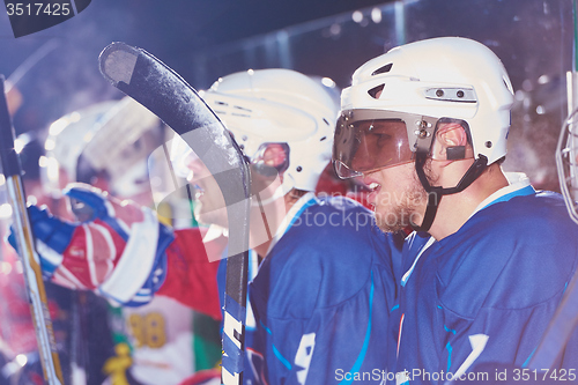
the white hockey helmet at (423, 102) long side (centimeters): 26.7
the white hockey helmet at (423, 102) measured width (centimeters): 18.1
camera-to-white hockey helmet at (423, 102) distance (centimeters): 91.8
